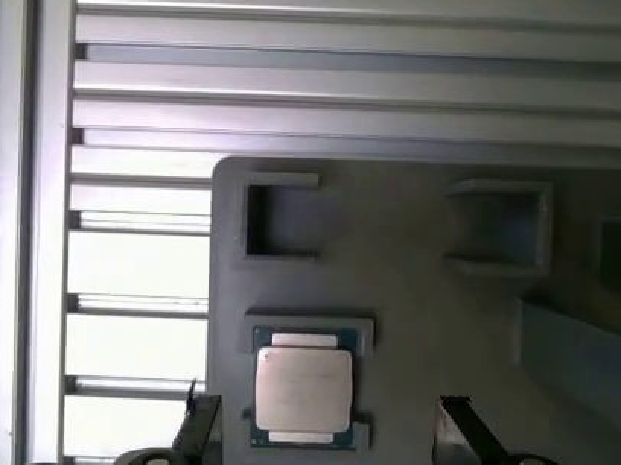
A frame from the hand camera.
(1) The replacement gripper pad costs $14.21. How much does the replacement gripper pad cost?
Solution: $14.21
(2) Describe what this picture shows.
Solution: A computer processor sits in a holder on a dark grey plate, which lies on a slatted metal surface, with the tips of a black gripper at the bottom edge.
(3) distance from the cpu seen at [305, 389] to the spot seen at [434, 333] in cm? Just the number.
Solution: 6.5
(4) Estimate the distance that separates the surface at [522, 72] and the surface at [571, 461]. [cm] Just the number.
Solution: 18.4
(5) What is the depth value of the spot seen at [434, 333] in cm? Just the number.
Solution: 28.0
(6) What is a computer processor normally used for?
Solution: Running a computer's instructions
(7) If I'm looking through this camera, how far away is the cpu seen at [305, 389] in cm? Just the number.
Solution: 26.4
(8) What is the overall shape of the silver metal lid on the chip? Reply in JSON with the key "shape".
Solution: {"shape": "rounded square"}
